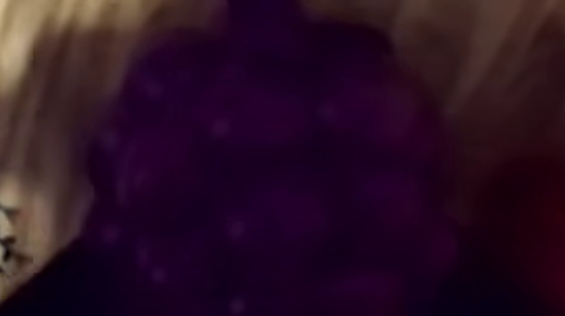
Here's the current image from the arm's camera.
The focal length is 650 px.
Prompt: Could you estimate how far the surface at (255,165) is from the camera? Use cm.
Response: 9.0 centimetres.

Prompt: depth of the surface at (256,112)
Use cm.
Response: 8.9 centimetres.

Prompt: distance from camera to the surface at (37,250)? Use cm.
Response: 14.6 centimetres.

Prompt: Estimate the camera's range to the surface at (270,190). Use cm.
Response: 9.0 centimetres.

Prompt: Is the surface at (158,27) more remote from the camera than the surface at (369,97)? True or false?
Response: True.

